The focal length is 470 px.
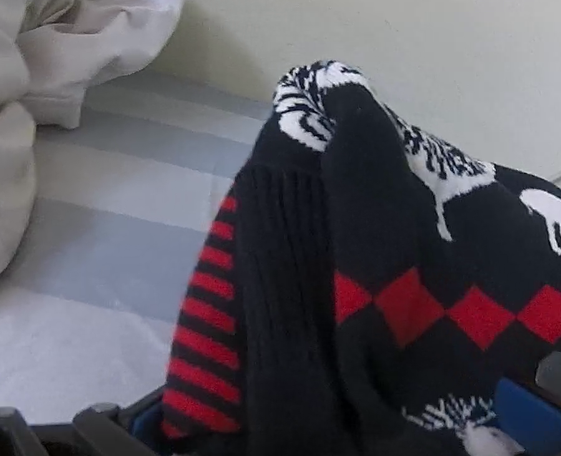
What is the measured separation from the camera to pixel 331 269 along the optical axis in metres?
0.14

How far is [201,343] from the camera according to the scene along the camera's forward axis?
137 mm

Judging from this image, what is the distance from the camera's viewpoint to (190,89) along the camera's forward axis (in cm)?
43.9

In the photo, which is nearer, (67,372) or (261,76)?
(67,372)

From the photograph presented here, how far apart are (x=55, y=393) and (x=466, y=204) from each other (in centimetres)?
17.0

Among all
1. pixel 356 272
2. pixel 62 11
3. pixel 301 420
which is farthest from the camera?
pixel 62 11

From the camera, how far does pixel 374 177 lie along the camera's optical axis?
5.98 inches

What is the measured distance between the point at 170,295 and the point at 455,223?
0.13 m

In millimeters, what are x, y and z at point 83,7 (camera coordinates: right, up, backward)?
(-174, 188, -341)

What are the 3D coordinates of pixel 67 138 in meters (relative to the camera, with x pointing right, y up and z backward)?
(-0.147, 0.062, -0.291)

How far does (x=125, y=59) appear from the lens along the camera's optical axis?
0.31 m

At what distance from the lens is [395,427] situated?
0.386ft

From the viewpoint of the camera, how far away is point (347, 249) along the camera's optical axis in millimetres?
143

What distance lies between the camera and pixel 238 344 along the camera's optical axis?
0.14m

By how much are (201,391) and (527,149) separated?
567 mm

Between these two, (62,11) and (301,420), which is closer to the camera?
(301,420)

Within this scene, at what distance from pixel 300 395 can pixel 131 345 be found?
92 millimetres

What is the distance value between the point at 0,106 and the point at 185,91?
0.711 feet

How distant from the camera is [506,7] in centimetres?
43.8

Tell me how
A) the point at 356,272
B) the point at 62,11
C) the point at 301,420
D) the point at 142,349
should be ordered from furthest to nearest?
the point at 62,11, the point at 142,349, the point at 356,272, the point at 301,420

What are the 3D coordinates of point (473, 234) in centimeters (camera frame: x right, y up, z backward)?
(7.2, -0.2, -16.5)

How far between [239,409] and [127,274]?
11.4cm
